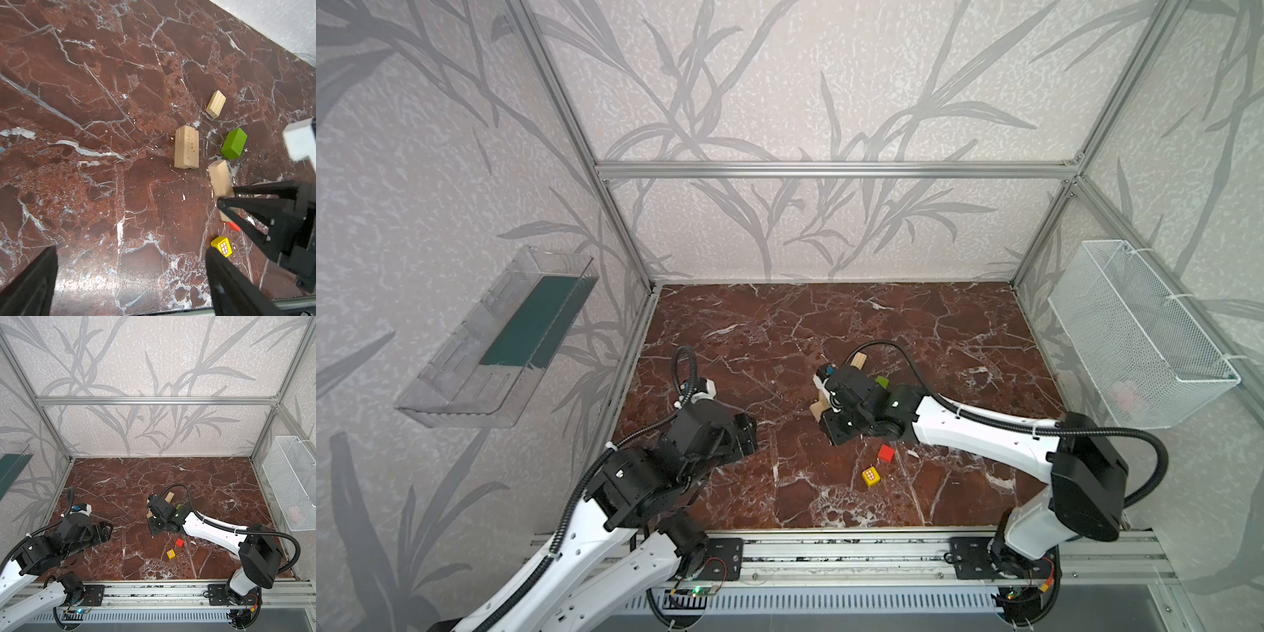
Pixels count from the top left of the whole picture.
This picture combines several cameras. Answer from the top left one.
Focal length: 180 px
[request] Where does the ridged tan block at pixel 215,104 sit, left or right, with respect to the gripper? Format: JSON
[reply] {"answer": "right"}
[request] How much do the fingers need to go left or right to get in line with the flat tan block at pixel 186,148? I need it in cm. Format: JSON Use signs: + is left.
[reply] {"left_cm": -10.7}
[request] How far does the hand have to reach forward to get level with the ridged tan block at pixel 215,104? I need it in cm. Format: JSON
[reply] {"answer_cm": 35.9}
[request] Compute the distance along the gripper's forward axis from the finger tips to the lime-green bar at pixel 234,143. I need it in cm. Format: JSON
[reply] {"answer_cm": 30.1}
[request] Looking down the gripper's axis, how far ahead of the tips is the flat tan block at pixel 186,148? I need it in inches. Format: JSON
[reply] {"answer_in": 9.8}
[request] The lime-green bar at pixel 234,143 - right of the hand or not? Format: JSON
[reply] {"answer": true}
